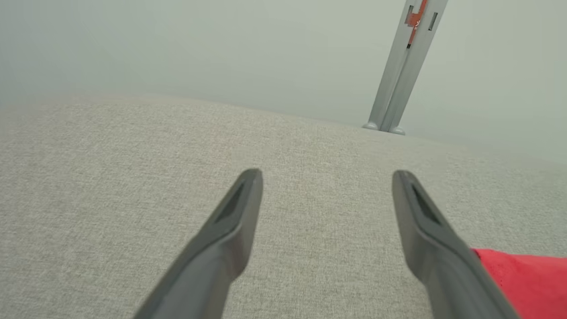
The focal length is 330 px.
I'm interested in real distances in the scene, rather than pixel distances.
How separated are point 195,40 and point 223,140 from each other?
422mm

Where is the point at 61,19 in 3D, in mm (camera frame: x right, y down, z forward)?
(-452, -286, 699)

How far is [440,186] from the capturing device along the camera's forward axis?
340 millimetres

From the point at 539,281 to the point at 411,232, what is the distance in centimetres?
18.1

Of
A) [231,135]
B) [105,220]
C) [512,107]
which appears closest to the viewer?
[105,220]

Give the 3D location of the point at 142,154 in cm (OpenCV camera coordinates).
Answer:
(-13.2, -0.5, 32.2)

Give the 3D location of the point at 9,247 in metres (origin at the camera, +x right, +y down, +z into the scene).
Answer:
(-0.180, 0.058, 0.226)

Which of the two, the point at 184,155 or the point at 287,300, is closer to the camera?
the point at 287,300

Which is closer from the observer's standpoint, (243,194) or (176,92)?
(243,194)

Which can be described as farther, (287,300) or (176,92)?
(176,92)

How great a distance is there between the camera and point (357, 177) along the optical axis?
33.3cm

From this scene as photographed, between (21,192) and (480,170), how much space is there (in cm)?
46.8

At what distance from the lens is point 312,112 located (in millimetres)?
759

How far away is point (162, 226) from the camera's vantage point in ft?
0.83

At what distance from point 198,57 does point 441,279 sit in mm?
725

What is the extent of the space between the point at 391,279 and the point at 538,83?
705mm

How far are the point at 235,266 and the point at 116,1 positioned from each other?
748mm

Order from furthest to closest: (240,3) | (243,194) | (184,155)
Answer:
(240,3) → (184,155) → (243,194)

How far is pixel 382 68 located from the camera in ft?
2.26

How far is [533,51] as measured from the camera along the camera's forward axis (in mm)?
634

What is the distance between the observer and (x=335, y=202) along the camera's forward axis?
29.4 cm

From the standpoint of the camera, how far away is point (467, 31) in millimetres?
630

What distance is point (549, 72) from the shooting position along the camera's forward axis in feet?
2.15
